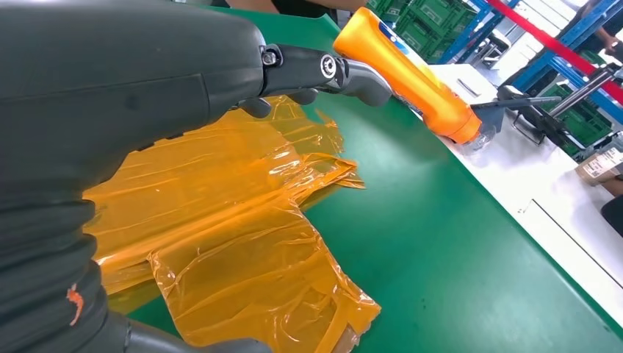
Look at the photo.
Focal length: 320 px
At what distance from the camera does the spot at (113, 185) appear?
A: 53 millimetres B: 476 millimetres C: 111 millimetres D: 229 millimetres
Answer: D
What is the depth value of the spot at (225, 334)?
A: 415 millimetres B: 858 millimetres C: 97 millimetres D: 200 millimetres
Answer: D
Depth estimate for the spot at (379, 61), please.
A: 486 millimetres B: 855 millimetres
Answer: A
